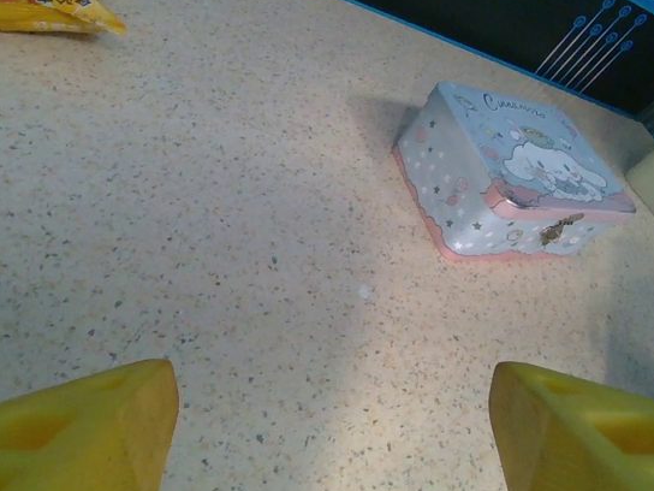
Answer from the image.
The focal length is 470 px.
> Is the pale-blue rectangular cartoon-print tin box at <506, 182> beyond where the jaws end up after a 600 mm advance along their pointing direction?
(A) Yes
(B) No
(B) No
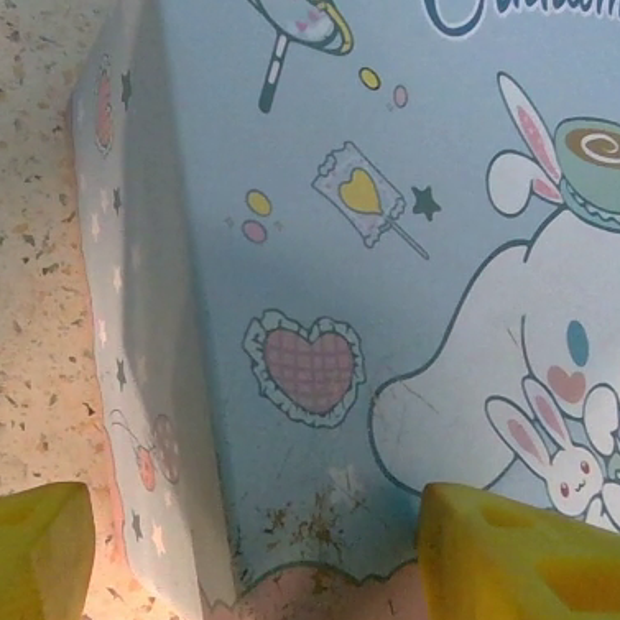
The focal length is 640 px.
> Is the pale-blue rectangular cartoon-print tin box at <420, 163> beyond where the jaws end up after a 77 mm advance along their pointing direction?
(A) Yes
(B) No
(B) No
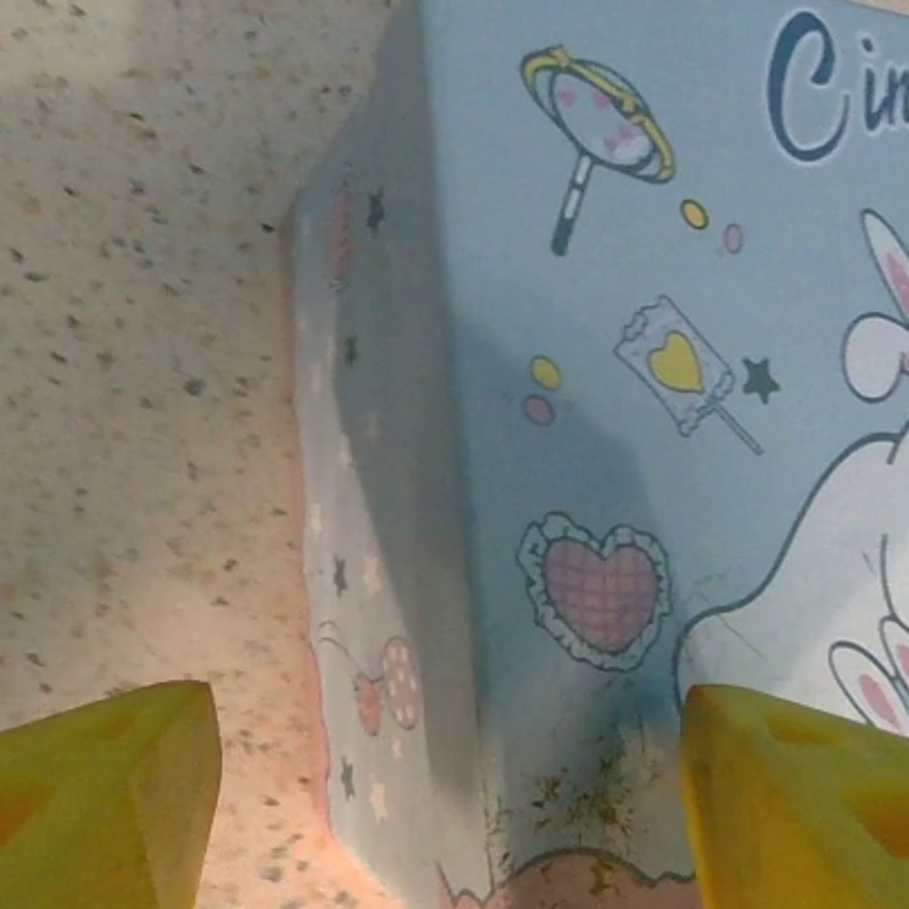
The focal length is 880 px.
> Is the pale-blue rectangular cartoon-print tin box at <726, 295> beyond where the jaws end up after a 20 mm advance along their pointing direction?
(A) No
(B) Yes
(B) Yes
